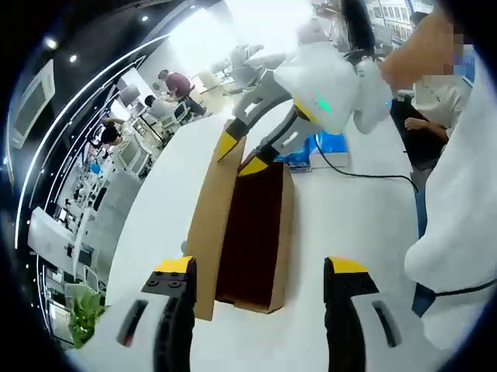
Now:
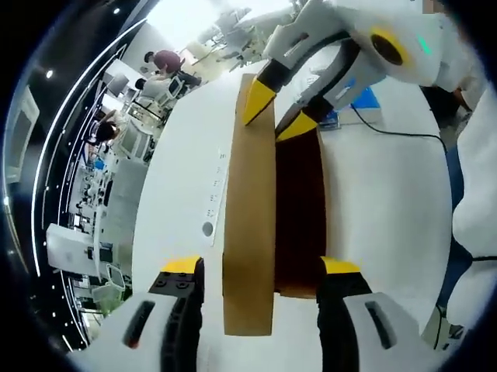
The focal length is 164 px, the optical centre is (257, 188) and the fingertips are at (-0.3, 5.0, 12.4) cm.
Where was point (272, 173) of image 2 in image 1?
[227, 203]
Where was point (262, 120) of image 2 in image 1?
[230, 159]
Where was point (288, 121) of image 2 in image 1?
[246, 162]
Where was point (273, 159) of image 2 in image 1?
[231, 191]
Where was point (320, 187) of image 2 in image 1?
[276, 219]
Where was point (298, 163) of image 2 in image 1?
[264, 198]
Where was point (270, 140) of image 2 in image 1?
[233, 175]
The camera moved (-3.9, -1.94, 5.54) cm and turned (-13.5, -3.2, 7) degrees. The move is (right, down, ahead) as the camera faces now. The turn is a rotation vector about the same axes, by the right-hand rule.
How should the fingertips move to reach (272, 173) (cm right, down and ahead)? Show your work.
Match in image 1: (227, 203)
Lens distortion: small
Corrected for the turn = (227, 203) rotated by (13.5, 3.2, -7) degrees = (236, 167)
Parallax in x = 236 − 272 = -36 px
Pixels from centre = 236 − 257 = -21 px
Depth = (focal length × move right − pixels from centre × move ahead) ÷ parallax = (164 × (-3.9) − (-21) × 5.54) ÷ (-36) = (-639.6 − (-116.34)) ÷ (-36) = -523.26 ÷ (-36) = 14.5 cm
Right of the camera = (x − centre x) × depth ÷ focal length = (272 − 257) × 14.5 ÷ 164 = 1.3 cm
Down from the camera = (y − centre y) × depth ÷ focal length = (173 − 188) × 14.5 ÷ 164 = -1.3 cm
Offset = (right, down, depth) − fingertips = (1.3, -1.3, 14.5) − (-0.3, 5.0, 12.4) = (1.6, -6.3, 2.1) cm
Between the fingers? no
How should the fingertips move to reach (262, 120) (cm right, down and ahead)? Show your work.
Match in image 1: (230, 159)
Lens distortion: small
Corrected for the turn = (230, 159) rotated by (13.5, 3.2, -7) degrees = (232, 120)
Parallax in x = 232 − 262 = -30 px
Pixels from centre = 232 − 257 = -25 px
Depth = (focal length × move right − pixels from centre × move ahead) ÷ parallax = (164 × (-3.9) − (-25) × 5.54) ÷ (-30) = (-639.6 − (-138.5)) ÷ (-30) = -501.1 ÷ (-30) = 16.7 cm
Right of the camera ≈ 0.5 cm
Down from the camera ≈ -7.4 cm
Offset = (right, down, depth) − fingertips = (0.5, -7.4, 16.7) − (-0.3, 5.0, 12.4) = (0.8, -12.4, 4.3) cm
Between the fingers? no
